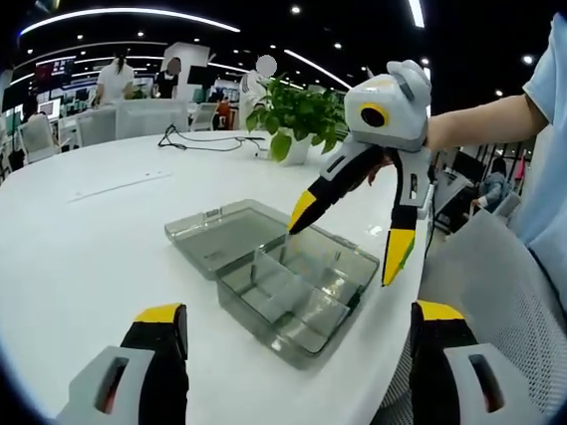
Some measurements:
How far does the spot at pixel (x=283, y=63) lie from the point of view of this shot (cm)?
Approximately 436.6 cm.
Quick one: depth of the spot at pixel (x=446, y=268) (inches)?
Approximately 10.6 in.
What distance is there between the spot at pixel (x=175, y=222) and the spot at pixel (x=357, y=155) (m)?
Approximately 0.237 m.
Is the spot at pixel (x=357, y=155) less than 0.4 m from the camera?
Yep.
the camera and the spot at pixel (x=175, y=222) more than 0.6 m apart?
Nope.
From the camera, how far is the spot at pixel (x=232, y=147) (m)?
Approximately 0.815 m.
